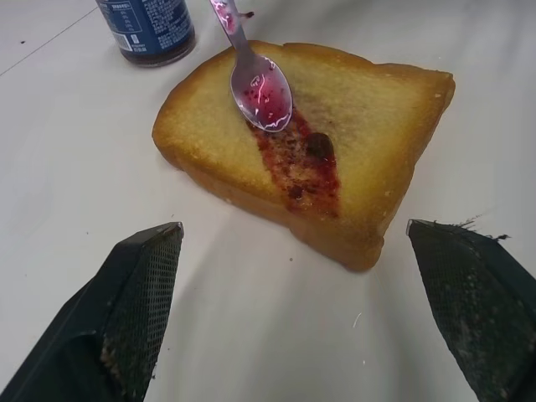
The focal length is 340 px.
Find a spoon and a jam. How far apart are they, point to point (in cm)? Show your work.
Spoon: at (260, 84), depth ≈ 15.9 cm
Jam: at (298, 154), depth ≈ 15.0 cm
Offset across the image ≈ 3.9 cm
Depth offset = 15.9 - 15.0 = 0.9 cm
Total distance = sqrt(offset across the image^2 + depth offset^2) = sqrt(3.9^2 + 0.9^2) = 4.0 cm
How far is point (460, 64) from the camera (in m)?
0.201
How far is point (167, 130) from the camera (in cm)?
17.5
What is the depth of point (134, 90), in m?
0.230
